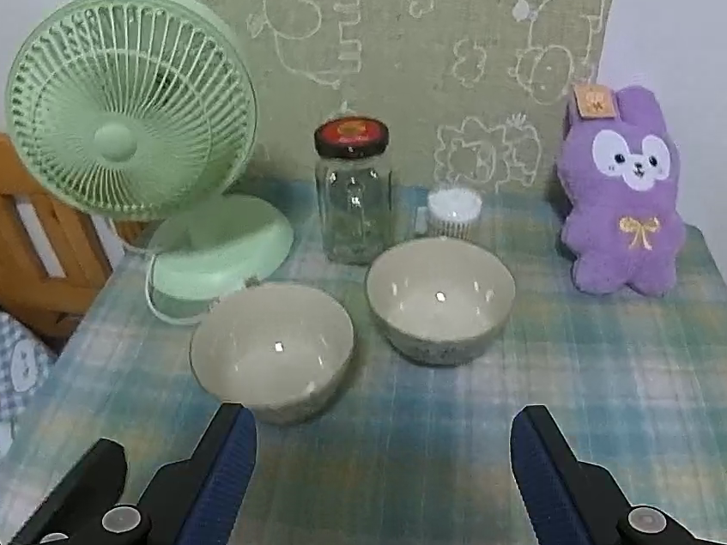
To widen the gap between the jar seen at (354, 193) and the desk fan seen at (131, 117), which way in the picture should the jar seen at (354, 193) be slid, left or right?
Right
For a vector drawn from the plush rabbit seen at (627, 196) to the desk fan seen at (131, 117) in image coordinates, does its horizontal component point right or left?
Left
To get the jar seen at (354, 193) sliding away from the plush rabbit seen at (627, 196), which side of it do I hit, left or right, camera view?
Right
